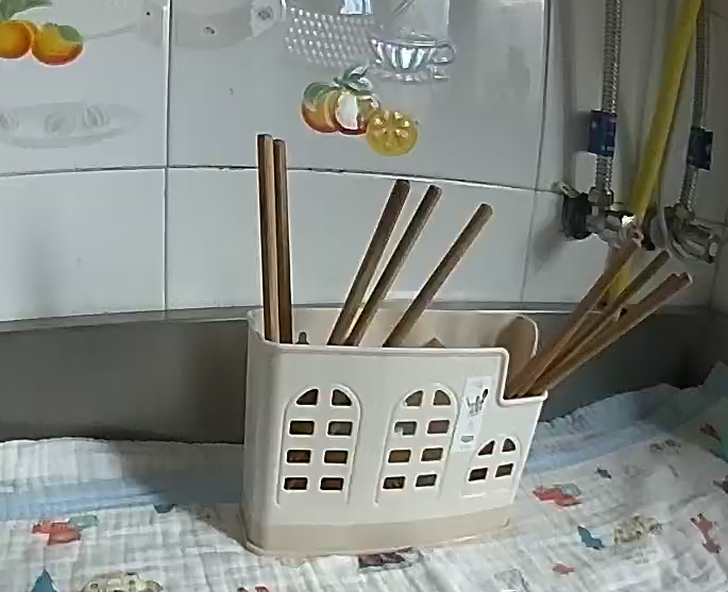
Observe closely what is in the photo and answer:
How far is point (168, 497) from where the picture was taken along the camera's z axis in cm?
42.7

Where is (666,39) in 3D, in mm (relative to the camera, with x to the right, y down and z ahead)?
(338, -287, 625)

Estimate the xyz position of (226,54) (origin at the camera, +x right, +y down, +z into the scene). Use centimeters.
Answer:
(-9.1, -17.8, 44.9)

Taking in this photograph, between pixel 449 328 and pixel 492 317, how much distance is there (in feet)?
0.112

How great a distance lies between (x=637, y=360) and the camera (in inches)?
27.24

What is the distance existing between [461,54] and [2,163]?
1.213 feet

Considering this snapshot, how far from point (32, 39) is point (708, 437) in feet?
2.430

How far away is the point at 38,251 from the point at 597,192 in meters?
0.480

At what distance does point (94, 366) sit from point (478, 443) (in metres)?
0.271

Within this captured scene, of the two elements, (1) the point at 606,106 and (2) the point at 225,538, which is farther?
(1) the point at 606,106

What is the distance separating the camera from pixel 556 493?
1.661 feet

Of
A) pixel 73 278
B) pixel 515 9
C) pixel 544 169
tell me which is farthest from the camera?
pixel 544 169

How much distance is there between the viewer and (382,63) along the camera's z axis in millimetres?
501

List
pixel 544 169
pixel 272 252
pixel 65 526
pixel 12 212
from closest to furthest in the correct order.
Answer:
pixel 272 252 < pixel 65 526 < pixel 12 212 < pixel 544 169

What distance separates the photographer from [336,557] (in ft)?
1.285

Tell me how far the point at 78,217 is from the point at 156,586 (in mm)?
260

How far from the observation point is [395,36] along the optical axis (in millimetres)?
500

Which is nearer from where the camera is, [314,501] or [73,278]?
[314,501]

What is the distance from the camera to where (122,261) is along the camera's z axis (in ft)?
1.492

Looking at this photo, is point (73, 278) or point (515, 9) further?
point (515, 9)

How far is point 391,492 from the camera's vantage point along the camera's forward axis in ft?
1.302

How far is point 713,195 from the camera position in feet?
2.349

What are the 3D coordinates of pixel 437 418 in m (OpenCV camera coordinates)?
(0.045, 0.072, 0.389)
